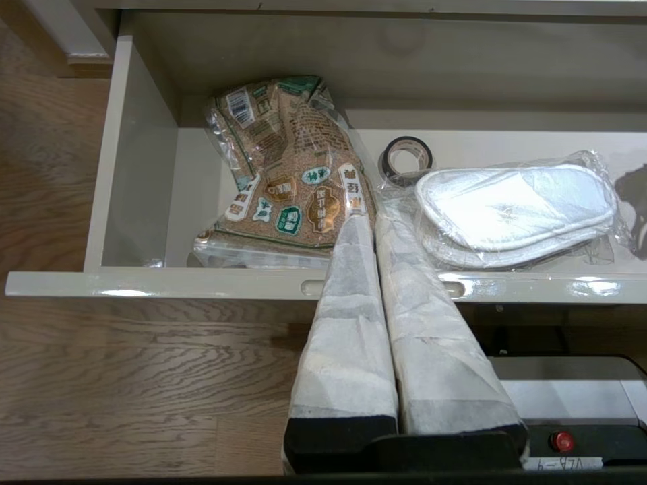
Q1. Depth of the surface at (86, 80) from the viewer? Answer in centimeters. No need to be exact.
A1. 111 cm

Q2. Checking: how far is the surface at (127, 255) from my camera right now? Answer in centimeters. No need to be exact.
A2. 46 cm

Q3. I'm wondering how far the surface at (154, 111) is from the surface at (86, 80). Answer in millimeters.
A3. 746 mm

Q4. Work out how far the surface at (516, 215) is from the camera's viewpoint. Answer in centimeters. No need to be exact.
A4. 50 cm

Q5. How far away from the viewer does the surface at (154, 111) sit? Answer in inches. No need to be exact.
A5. 21 in

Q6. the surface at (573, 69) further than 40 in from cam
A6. no

